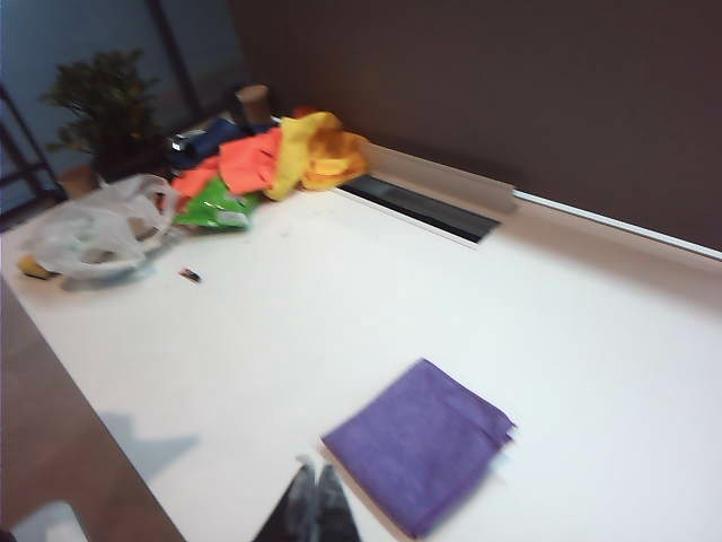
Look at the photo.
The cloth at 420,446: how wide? 0.16 m
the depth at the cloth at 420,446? 0.55 m
